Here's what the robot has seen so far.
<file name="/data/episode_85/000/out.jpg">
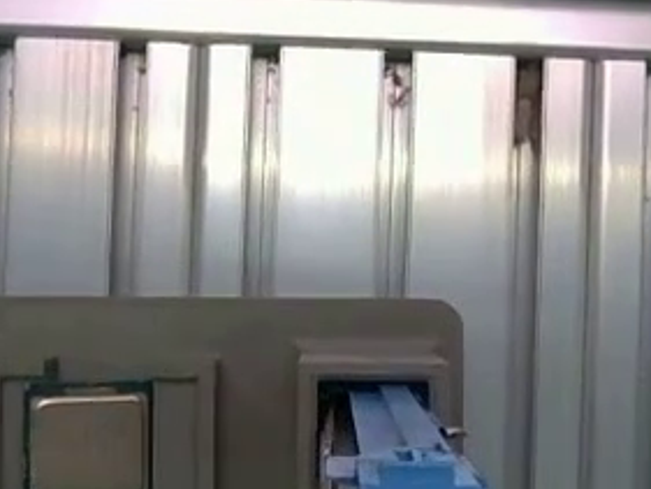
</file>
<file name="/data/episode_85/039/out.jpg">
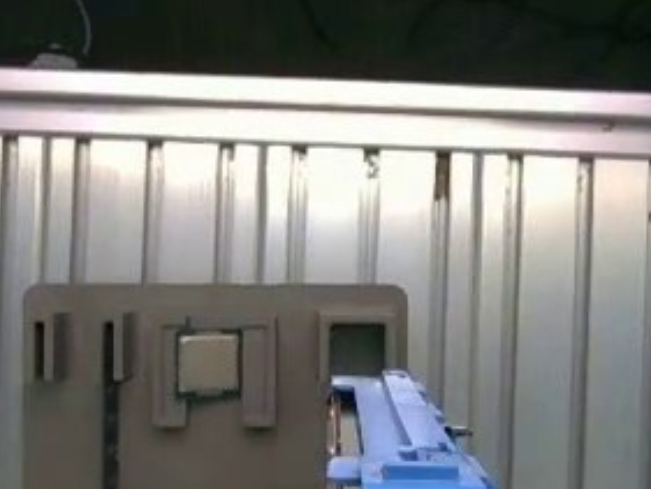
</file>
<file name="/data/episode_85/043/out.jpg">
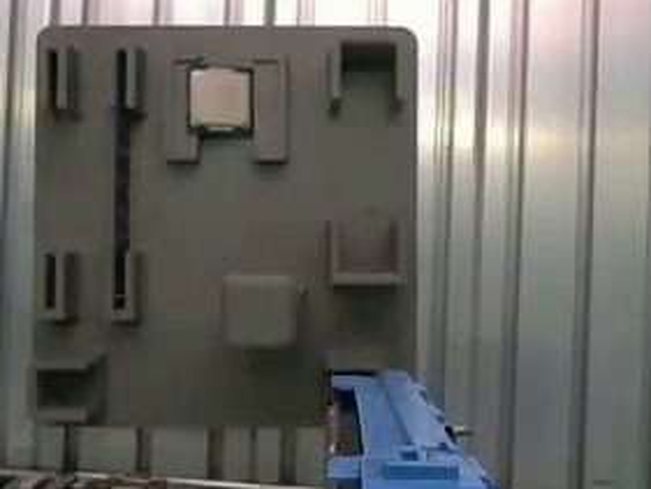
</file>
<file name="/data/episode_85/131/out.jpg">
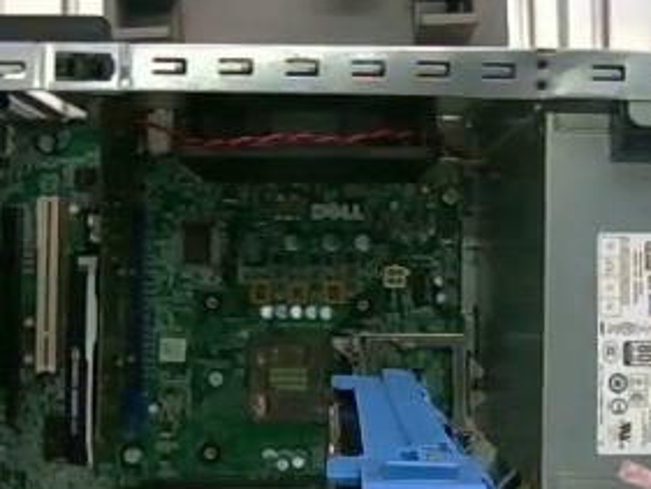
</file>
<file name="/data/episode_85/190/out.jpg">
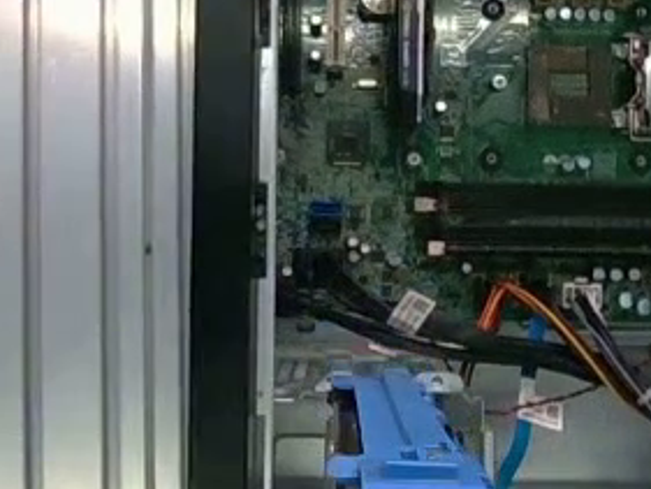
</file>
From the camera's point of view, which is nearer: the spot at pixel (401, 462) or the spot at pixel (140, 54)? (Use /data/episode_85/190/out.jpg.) The spot at pixel (401, 462)
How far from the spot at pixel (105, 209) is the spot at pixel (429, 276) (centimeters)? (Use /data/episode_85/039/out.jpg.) 18.4 centimeters
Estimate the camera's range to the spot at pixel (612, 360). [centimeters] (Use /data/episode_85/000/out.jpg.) 27.7 centimeters
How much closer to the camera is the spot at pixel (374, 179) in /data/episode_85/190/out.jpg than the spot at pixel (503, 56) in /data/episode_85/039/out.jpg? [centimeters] 89.3 centimeters
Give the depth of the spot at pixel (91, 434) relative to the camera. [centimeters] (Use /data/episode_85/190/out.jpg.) 46.8 centimeters
